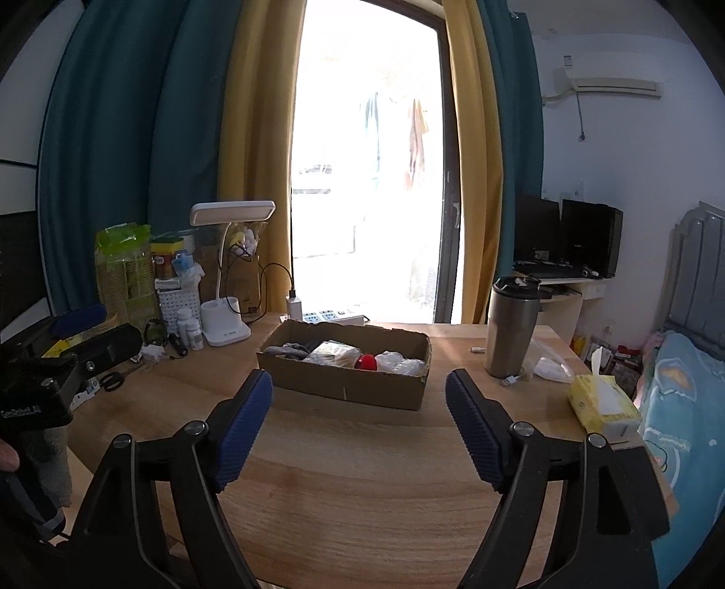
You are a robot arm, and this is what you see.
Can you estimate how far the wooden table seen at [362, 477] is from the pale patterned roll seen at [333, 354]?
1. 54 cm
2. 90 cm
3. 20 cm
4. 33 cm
3.

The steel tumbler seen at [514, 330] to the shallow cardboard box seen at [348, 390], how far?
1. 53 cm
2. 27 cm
2.

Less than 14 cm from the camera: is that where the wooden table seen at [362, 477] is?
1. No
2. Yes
1.

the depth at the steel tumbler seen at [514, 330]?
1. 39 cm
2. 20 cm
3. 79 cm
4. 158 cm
1.

